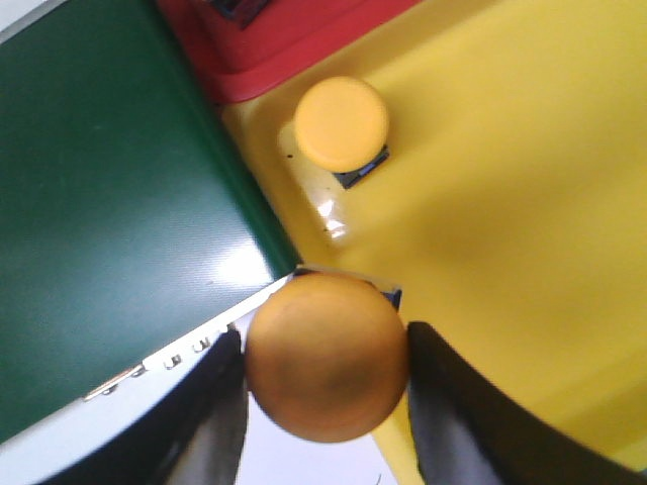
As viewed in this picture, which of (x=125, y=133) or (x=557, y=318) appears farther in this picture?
(x=557, y=318)

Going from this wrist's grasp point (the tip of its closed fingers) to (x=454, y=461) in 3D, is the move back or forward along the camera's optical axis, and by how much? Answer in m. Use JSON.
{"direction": "back", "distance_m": 0.038}

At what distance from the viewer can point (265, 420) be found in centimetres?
27.6

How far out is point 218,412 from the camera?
86 millimetres

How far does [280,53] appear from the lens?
0.246 metres

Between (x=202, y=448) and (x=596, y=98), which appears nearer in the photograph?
(x=202, y=448)

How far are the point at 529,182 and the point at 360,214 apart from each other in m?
0.092

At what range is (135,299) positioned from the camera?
0.215 metres

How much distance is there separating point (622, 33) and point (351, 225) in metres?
0.176

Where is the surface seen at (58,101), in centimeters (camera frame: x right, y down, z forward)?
(-11.7, -5.6, 21.7)

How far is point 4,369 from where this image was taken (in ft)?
0.724

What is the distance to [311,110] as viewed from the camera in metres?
0.200

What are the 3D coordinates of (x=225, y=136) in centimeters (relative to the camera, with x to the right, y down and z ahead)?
(-4.4, -4.2, 21.9)

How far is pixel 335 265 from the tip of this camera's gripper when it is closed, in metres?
0.156

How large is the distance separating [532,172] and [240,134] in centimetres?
15.5

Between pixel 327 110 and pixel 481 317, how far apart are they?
14.4cm

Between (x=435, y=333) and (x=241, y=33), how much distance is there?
22.2 cm

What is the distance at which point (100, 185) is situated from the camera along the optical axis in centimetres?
21.6

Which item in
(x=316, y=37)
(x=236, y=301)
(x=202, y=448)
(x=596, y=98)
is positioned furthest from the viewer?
(x=596, y=98)

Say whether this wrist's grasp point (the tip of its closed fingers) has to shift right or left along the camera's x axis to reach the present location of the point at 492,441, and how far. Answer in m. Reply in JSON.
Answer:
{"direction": "right", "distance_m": 0.022}

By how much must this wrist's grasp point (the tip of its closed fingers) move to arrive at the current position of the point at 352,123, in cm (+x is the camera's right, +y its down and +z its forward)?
(1.0, -7.5, 8.2)

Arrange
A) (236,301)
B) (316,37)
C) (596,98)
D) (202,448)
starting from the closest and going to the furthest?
(202,448)
(236,301)
(316,37)
(596,98)

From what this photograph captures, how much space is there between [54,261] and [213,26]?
0.484ft

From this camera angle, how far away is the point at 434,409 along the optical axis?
9.0 cm

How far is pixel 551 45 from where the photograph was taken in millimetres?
267

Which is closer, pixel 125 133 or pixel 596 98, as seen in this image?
pixel 125 133

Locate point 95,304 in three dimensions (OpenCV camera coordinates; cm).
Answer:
(-10.0, 3.2, 21.6)
